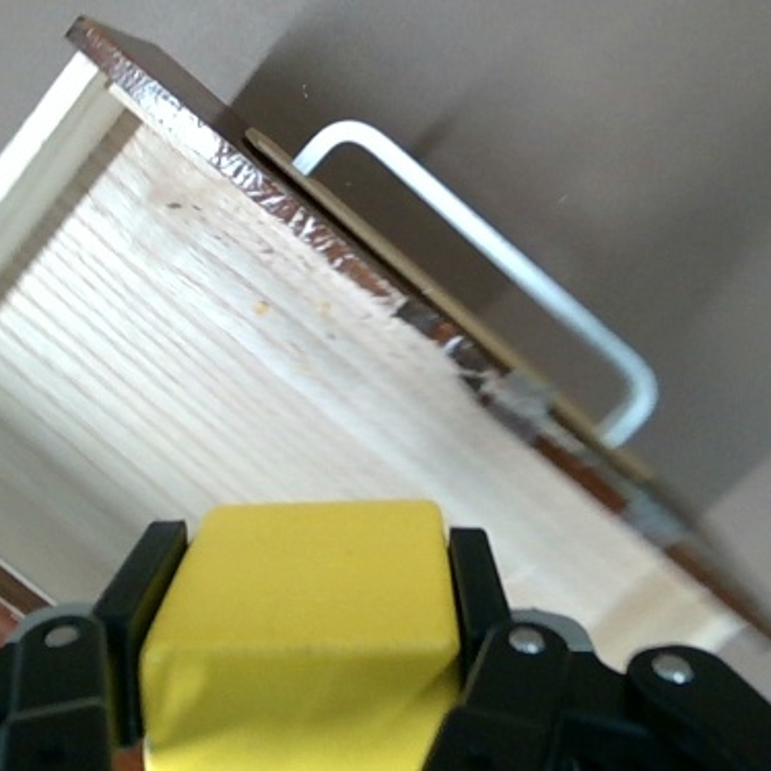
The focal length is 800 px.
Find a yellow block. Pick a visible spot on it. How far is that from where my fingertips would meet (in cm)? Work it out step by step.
Where the fingertips would meet: pixel (321, 569), depth ≈ 16.4 cm
Yellow block: pixel (302, 646), depth ≈ 11.6 cm
Ahead = object depth - fingertip depth = 11.6 - 16.4 = -4.8 cm
Right of the fingertips ≈ 0.0 cm
Down from the fingertips ≈ -0.6 cm
Distance = √(ahead² + right² + down²) = √((-4.8)² + 0.0² + (-0.6)²) = 4.8 cm
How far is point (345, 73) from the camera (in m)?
0.421
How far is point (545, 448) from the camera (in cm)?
27.6
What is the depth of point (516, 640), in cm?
11.4
